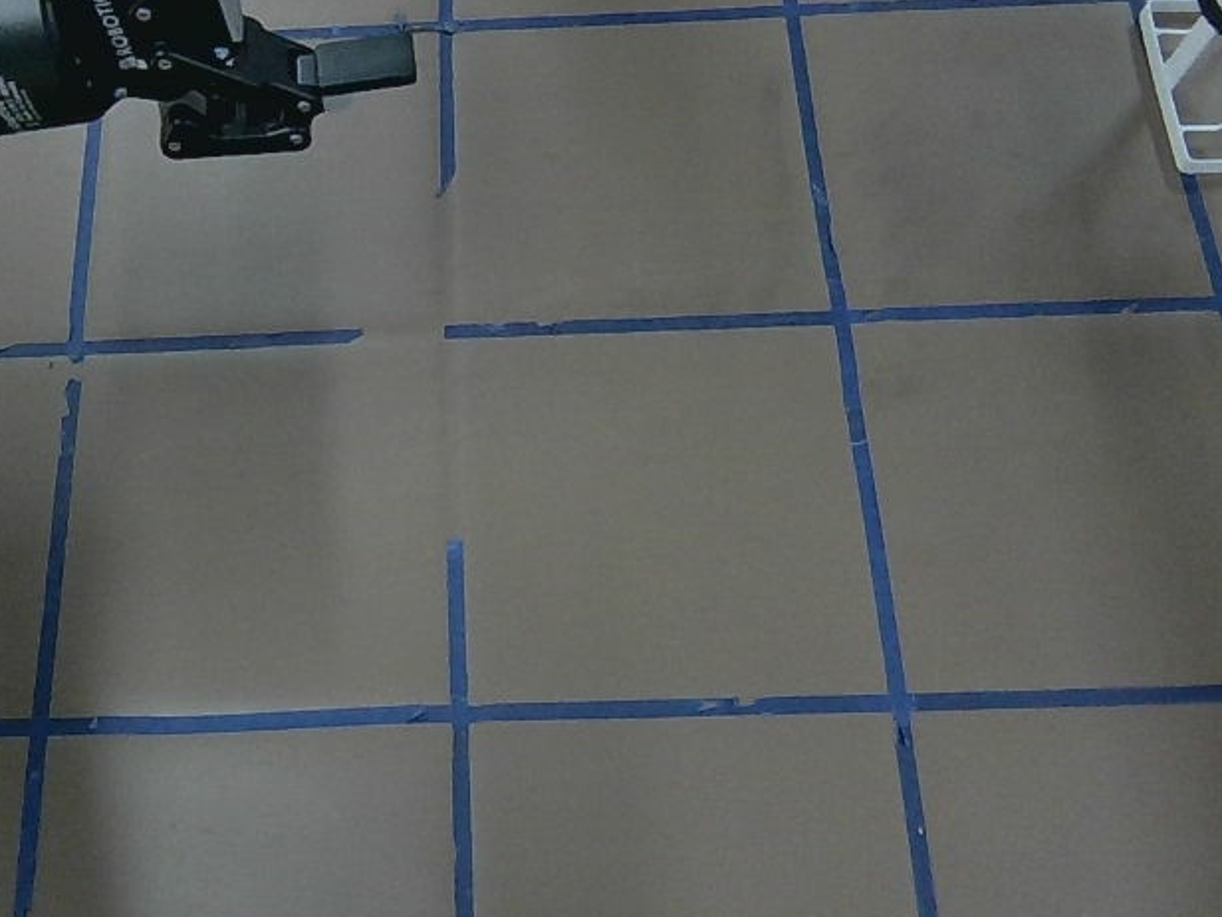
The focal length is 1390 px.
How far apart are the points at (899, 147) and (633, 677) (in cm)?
39.9
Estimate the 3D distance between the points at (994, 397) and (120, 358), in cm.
54.6
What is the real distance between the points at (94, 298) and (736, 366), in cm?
41.6
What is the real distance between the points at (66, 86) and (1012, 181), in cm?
66.3
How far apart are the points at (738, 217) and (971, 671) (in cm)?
31.3
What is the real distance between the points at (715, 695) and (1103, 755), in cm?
21.1
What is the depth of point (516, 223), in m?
0.910
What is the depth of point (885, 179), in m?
0.912
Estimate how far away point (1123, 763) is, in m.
0.757
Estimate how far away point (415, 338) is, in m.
0.885
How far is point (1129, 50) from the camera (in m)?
0.941
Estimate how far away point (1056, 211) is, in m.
0.898
